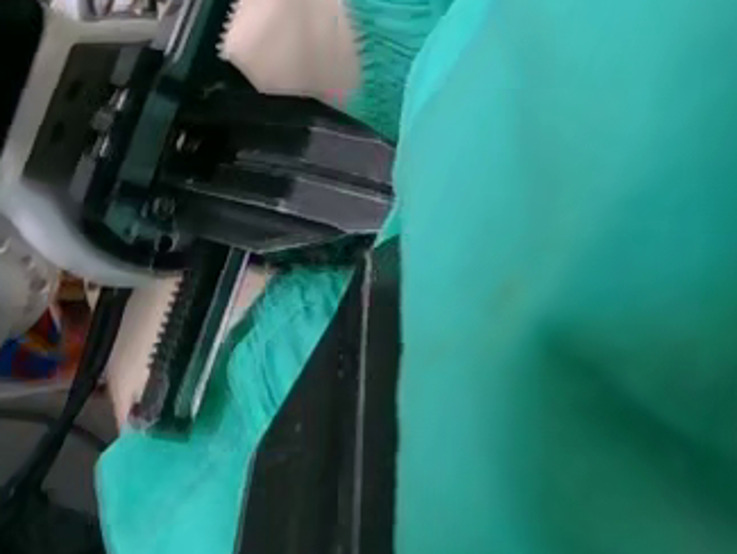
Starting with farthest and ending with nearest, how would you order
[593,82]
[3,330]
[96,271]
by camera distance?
[3,330] → [96,271] → [593,82]

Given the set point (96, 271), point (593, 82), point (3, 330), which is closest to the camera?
point (593, 82)

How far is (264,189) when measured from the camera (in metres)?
0.178

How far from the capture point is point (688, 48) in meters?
0.063

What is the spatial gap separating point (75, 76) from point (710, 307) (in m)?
0.166

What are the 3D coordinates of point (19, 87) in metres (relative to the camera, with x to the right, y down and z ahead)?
(-0.076, -0.041, 0.194)

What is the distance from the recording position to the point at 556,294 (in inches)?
2.54

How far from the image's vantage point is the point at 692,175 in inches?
2.47

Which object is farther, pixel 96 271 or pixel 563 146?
pixel 96 271

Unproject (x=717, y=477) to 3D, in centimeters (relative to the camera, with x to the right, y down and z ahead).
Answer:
(2.5, 1.4, 6.4)

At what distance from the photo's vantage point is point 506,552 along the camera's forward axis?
0.208 ft

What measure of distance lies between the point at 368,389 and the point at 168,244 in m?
0.135

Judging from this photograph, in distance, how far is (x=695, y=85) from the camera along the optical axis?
0.206 feet

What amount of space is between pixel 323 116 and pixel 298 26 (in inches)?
6.26

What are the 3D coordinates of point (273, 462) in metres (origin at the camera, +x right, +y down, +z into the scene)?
(-0.007, 0.015, 0.073)

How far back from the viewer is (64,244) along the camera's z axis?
0.201m

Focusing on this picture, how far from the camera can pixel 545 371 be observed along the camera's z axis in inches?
2.50

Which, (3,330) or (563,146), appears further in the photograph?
(3,330)

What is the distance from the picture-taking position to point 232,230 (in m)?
0.182

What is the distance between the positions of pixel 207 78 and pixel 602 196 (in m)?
0.129

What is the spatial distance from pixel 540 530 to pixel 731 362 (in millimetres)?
18
